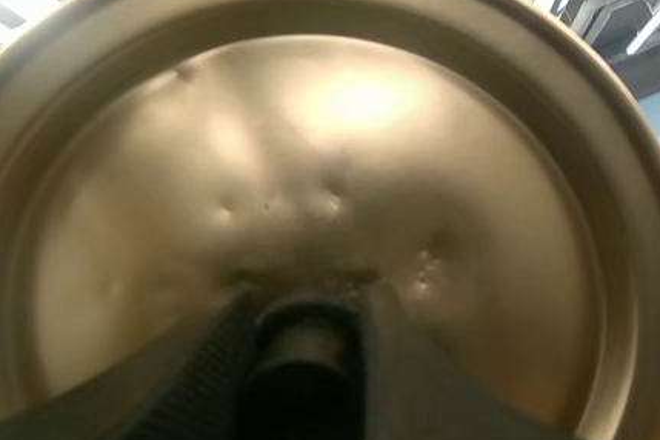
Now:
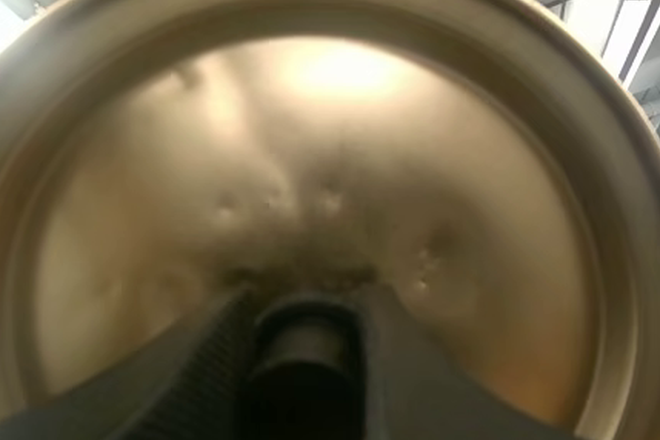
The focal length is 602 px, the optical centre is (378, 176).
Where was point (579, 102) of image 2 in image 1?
moved
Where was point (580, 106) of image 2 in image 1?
moved
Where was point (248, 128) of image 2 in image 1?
moved
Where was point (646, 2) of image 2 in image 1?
out of view
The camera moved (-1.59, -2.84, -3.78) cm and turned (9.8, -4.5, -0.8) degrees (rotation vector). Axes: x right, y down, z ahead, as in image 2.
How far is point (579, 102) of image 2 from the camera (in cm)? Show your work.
Match in image 1: it moved, so can't triangulate
Depth ≈ 12.5 cm
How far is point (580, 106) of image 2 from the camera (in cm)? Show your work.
Match in image 1: it moved, so can't triangulate
Depth ≈ 12.5 cm
